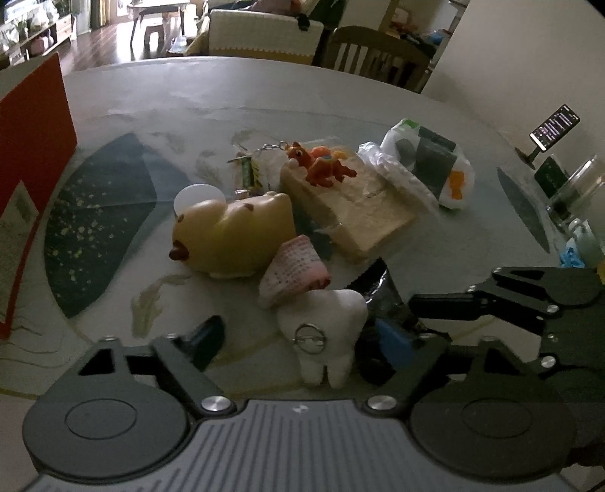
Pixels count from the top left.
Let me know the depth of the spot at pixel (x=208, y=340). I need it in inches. Somewhere near 4.6 in.
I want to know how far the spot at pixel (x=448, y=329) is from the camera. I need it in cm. I'd estimate 20.4 cm.
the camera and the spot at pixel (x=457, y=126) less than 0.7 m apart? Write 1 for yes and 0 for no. 1
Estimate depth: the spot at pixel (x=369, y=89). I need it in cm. I'd estimate 42.7 cm.
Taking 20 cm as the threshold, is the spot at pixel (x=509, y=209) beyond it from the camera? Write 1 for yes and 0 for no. 1
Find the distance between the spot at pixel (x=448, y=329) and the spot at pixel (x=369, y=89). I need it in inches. It's about 16.3 in.
